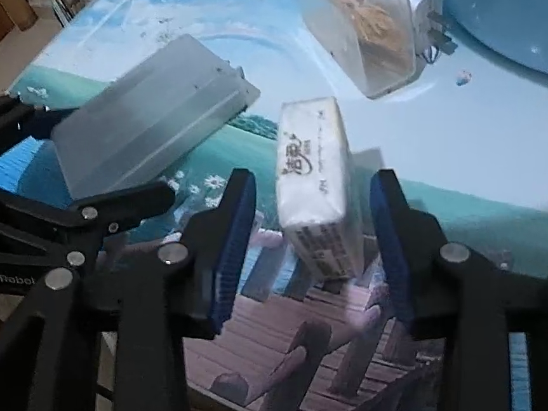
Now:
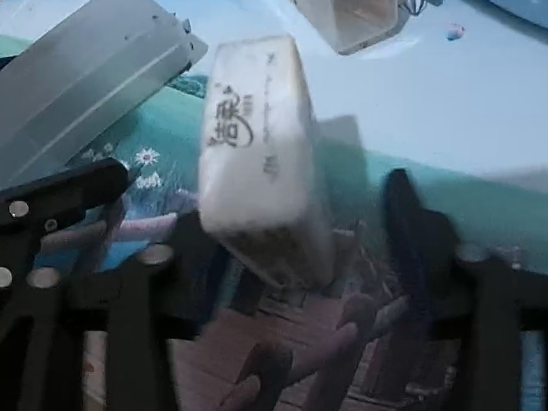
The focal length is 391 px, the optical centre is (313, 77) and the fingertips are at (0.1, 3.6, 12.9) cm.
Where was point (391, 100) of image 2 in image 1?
[409, 135]
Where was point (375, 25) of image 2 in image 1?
[398, 73]
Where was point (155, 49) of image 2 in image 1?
[218, 95]
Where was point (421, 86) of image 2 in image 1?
[434, 124]
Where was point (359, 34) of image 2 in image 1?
[385, 82]
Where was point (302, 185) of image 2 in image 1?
[344, 200]
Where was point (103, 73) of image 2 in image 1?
[176, 115]
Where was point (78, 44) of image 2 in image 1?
[152, 90]
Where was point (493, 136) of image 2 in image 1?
[491, 164]
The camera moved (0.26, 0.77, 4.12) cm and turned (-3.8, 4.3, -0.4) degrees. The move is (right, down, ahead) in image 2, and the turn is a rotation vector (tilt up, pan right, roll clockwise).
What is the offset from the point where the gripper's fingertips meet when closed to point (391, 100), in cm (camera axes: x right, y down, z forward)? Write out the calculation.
Same point in image 1: (409, 135)
Lens distortion: too large to triangulate
Depth: about 15.2 cm
Right of the camera = (x - centre x) * depth / focal length = (391 - 313) * 15.2 / 391 = 3.0 cm
Down from the camera = (y - centre y) * depth / focal length = (100 - 77) * 15.2 / 391 = 0.9 cm
From the fingertips = (right, down, depth) - fingertips = (3.0, 0.9, 15.2) - (0.1, 3.6, 12.9) = (2.9, -2.7, 2.3) cm
Between the fingers? no
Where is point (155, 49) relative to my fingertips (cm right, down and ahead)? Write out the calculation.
Same point in image 1: (218, 95)
Lens distortion: too large to triangulate
Depth: about 15.8 cm
Right of the camera: about -6.8 cm
Down from the camera: about -1.2 cm
From the fingertips = (right, down, depth) - fingertips = (-6.8, -1.2, 15.8) - (0.1, 3.6, 12.9) = (-6.9, -4.8, 2.9) cm
Between the fingers? no
